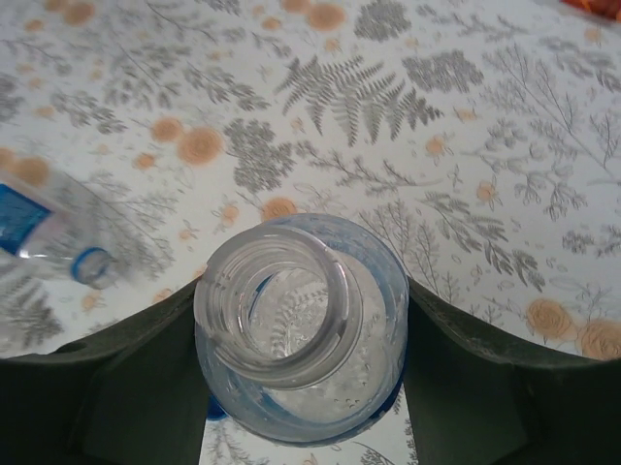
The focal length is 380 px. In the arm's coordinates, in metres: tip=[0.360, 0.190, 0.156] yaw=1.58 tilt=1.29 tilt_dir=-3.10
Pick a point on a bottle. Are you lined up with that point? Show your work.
Bottle: at (301, 297)
Where the gripper would land if lowered vertically: (307, 279)
Error right in the picture ~ 0.002 m
Error up in the picture ~ -0.016 m
Picture right, in the arm's axes = (cos(yaw), sin(yaw)) = (cos(1.58), sin(1.58)) = (-0.009, 1.000)
Picture up, in the arm's axes = (-sin(yaw), cos(yaw)) = (-1.000, -0.009)
Move = error right * picture right + error up * picture up = 0.002 * (-0.009, 1.000) + (-0.016) * (-1.000, -0.009) = (0.016, 0.002) m
Target = tip + move = (0.360, 0.190) + (0.016, 0.002) = (0.376, 0.192) m
Length of the move = sqrt(0.016**2 + 0.002**2) = 0.016 m
Lined up (within 0.02 m)? 0.016 < 0.02, so yes
